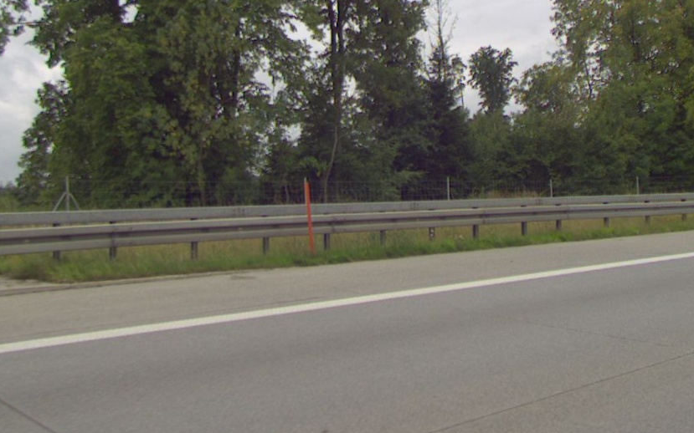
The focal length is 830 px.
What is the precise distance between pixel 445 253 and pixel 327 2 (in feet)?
98.1

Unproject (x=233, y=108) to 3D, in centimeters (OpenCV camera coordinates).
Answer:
(-444, -409, 3238)

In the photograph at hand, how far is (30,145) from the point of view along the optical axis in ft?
125

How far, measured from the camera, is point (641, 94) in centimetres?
5626

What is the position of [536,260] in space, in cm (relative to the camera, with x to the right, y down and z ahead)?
(302, 66, 1337)

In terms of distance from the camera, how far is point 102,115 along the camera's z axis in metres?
33.3

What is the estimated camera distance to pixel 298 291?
991cm

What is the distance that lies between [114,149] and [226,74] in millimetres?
6330

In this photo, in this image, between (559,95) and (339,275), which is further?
(559,95)

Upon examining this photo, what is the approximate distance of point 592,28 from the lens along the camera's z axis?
58.0 meters

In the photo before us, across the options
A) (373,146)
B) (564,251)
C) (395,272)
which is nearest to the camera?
(395,272)

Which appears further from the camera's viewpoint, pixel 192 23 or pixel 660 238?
pixel 192 23

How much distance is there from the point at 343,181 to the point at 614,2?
26.9 m

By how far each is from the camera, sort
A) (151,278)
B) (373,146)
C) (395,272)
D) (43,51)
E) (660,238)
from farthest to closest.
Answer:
(373,146) → (43,51) → (660,238) → (395,272) → (151,278)

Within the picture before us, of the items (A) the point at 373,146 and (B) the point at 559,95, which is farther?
(B) the point at 559,95

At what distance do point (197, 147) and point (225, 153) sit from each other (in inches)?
97.8

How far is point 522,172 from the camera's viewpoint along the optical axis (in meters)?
52.6

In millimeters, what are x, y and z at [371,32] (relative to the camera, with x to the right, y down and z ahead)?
(1258, -9222, 42695)

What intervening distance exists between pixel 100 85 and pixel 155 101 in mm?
3171

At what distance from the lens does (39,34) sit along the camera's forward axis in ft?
117

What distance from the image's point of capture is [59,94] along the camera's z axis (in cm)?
3830

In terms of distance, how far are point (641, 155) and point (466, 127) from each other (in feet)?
39.6

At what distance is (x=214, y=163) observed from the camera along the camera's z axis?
35761mm
